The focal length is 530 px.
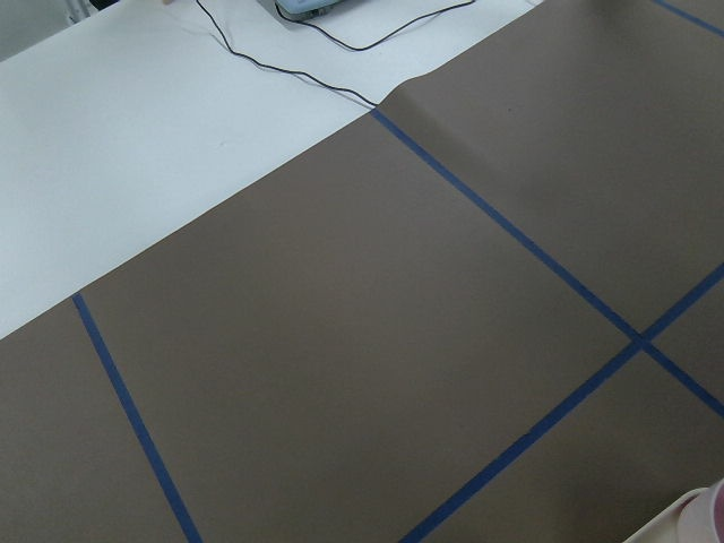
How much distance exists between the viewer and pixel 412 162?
1.966 ft

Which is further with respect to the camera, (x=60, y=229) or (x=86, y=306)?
(x=60, y=229)

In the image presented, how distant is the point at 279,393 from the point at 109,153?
0.550 meters

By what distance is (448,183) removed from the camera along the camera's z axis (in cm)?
57.8

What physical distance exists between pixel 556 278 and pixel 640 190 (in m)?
0.142

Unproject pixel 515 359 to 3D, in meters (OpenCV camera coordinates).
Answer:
(0.137, 0.076, 0.472)

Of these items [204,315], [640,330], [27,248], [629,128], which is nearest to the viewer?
[640,330]

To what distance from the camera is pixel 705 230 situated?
512 millimetres

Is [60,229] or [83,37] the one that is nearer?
[60,229]

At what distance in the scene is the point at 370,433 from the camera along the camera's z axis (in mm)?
455

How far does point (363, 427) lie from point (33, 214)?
2.032 feet

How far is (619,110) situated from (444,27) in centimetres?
38.8

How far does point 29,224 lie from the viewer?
0.763 metres

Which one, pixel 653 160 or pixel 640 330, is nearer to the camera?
pixel 640 330

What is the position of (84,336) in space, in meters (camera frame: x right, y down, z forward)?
(-0.285, 0.063, 0.538)

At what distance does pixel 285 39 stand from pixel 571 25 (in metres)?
0.472

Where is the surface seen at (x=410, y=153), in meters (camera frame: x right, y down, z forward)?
(0.055, -0.140, 0.606)

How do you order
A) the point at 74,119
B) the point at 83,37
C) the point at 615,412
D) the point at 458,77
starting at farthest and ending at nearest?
the point at 83,37 > the point at 74,119 > the point at 458,77 > the point at 615,412

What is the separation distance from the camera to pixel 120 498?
1.487 ft

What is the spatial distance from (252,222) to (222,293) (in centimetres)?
9.1

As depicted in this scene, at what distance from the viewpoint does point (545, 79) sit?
0.638 metres

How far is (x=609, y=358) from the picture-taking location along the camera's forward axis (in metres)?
0.462

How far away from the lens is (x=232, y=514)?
1.431ft
